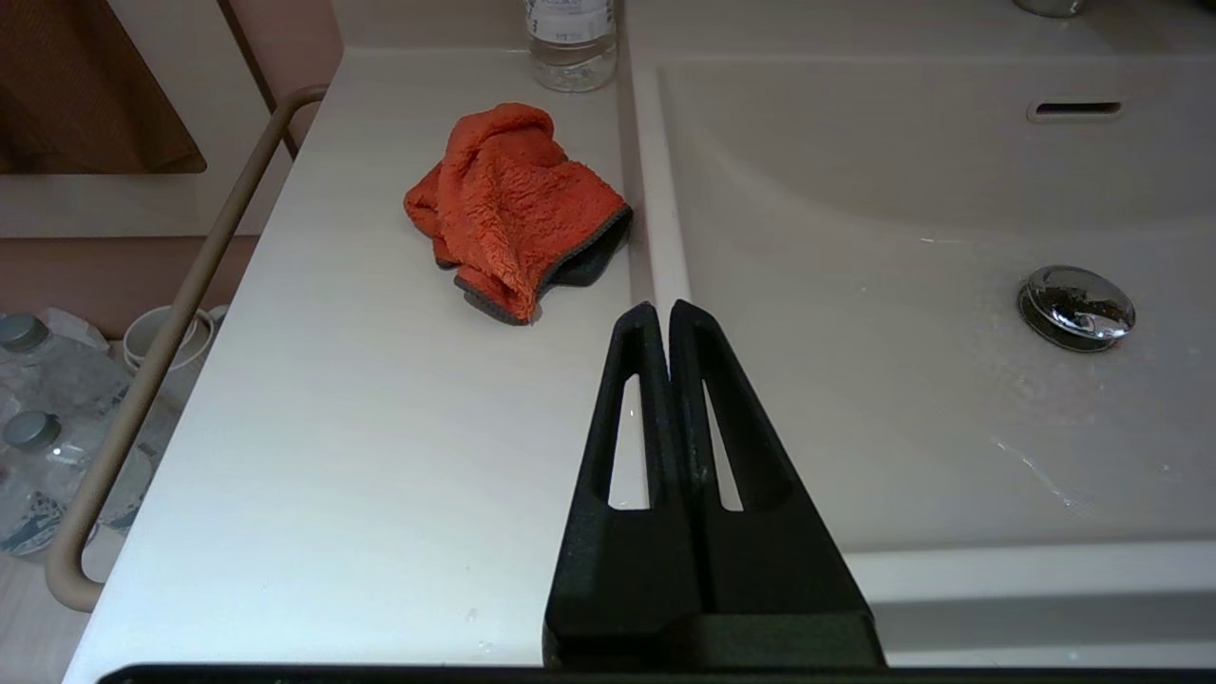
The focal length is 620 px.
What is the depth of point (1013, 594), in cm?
19.6
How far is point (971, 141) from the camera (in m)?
0.434
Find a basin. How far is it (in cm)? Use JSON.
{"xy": [855, 284], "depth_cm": 42.5}
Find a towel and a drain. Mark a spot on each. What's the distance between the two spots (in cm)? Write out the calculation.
Towel: pixel (519, 209), depth ≈ 32.3 cm
Drain: pixel (1077, 306), depth ≈ 41.3 cm
Offset across the image ≈ 36.2 cm
Depth offset = 41.3 − 32.3 = 9.0 cm
Distance = √(offset across the image² + depth offset²) = √(36.2² + 9.0²) = 37.3 cm
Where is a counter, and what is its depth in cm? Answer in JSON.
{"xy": [379, 427], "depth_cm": 29.2}
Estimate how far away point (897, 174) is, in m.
0.447
